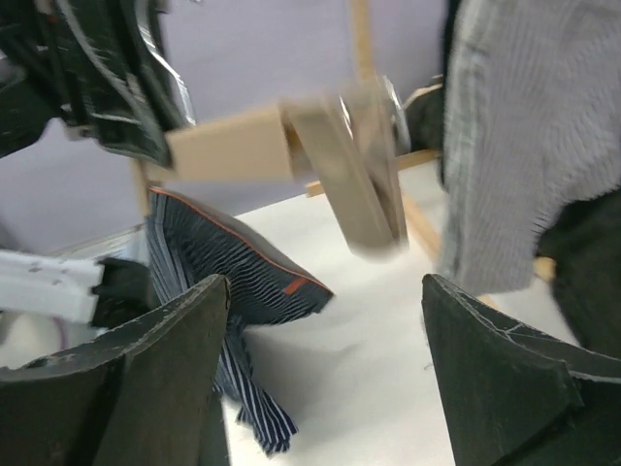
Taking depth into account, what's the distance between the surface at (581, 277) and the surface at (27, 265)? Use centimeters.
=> roughly 62.5 cm
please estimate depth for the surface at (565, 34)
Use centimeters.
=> roughly 21.0 cm
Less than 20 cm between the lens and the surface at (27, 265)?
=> no
